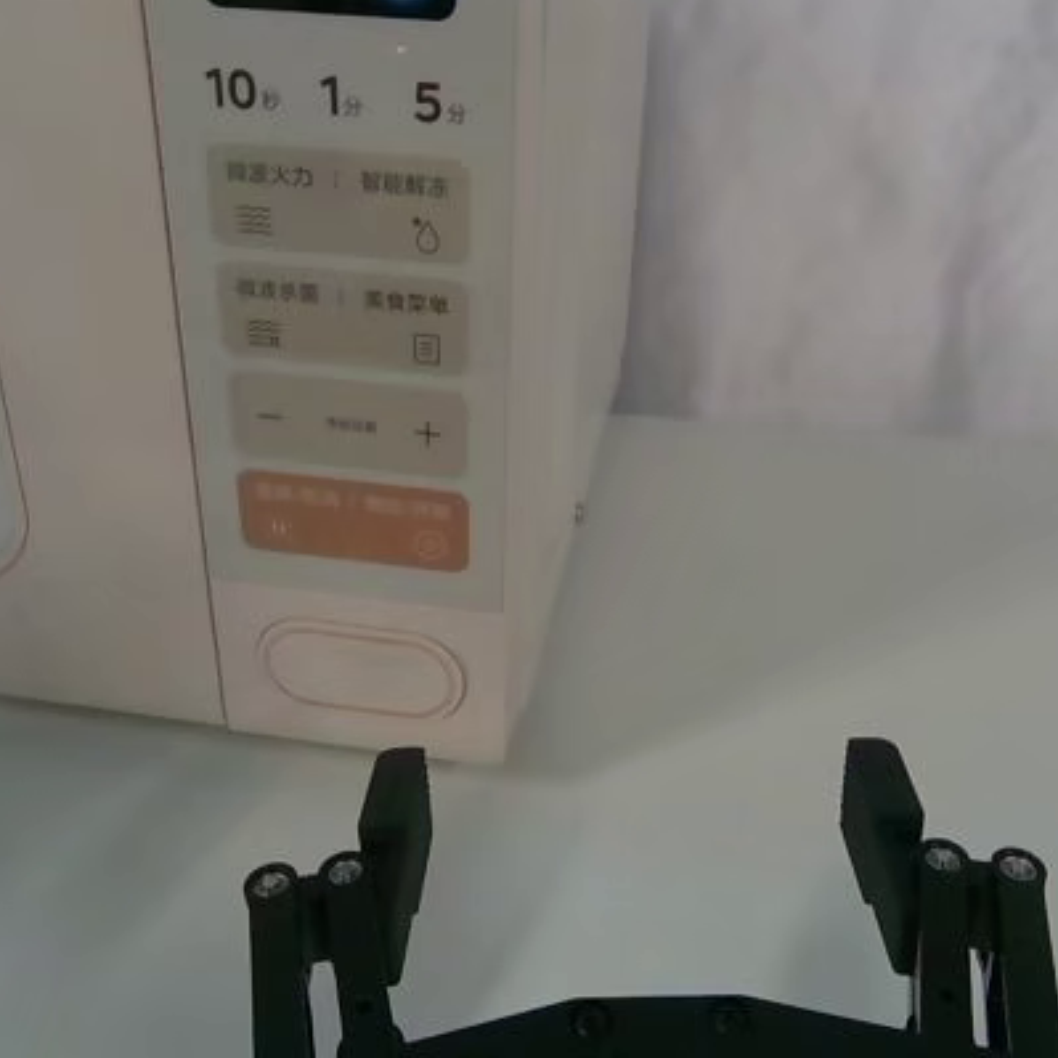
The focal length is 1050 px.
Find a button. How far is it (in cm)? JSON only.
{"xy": [356, 669], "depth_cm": 28.0}
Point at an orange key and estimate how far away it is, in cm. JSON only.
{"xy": [356, 521], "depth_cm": 25.9}
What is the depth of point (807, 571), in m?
0.41
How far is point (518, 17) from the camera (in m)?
0.21
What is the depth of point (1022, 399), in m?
0.60
